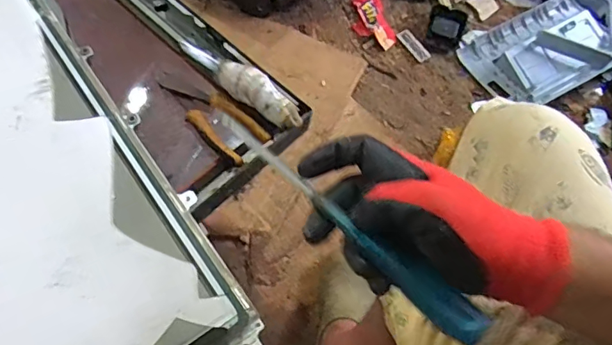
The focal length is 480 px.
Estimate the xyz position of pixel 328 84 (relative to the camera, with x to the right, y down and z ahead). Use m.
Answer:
(0.044, -0.175, 0.968)

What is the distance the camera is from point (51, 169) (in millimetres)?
464

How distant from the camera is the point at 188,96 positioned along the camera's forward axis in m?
0.590

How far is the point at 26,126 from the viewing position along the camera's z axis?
1.598 feet

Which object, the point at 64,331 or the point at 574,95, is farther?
the point at 574,95

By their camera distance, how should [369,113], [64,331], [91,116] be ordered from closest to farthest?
[64,331]
[91,116]
[369,113]

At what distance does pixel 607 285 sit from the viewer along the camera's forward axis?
0.996 ft

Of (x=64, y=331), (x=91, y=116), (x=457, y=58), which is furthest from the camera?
(x=457, y=58)

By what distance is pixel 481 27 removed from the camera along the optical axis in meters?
1.097

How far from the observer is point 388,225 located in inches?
12.56

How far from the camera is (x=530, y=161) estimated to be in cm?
41.2

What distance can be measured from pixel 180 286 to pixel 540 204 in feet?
1.016

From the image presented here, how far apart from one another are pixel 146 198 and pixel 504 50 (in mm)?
888

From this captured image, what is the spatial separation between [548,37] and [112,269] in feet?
3.121

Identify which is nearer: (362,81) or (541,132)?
(541,132)

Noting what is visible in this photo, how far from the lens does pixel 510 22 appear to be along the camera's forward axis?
108.7 centimetres

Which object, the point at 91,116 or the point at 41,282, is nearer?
the point at 41,282

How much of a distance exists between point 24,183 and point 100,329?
0.548 ft

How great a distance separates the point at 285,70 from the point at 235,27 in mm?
149

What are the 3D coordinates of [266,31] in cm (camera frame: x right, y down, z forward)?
(-8.4, -30.3, 103.1)

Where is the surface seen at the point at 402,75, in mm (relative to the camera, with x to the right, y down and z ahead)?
(207, -208, 1038)

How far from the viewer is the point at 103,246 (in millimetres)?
427

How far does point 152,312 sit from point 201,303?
0.042 meters
